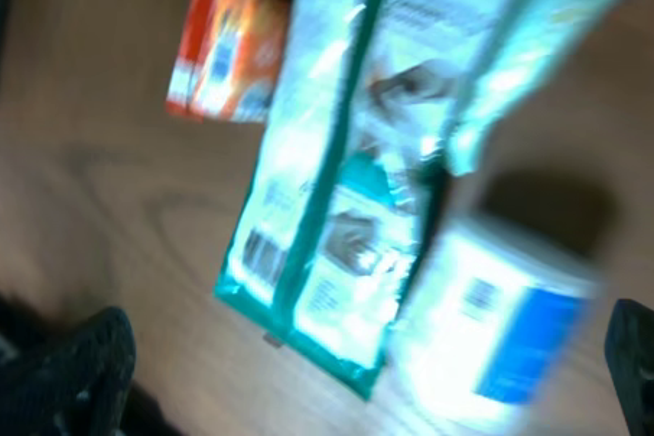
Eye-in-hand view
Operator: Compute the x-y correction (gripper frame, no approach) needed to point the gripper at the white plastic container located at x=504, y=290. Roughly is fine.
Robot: Right: 6 cm; down: 6 cm.
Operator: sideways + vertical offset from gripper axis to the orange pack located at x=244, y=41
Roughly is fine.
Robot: Left: 7 cm; up: 3 cm.
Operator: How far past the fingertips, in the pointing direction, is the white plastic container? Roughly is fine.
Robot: 9 cm.
